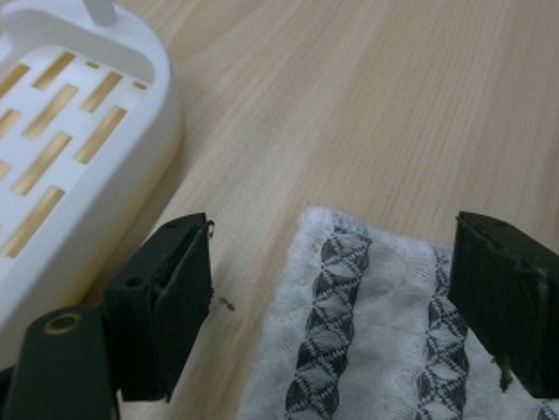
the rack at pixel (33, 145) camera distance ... 11.7 centimetres
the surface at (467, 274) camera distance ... 8.5 centimetres
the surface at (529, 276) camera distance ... 6.5 centimetres
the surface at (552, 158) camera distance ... 14.1 centimetres
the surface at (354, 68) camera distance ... 15.1 centimetres
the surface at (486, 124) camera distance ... 14.5 centimetres
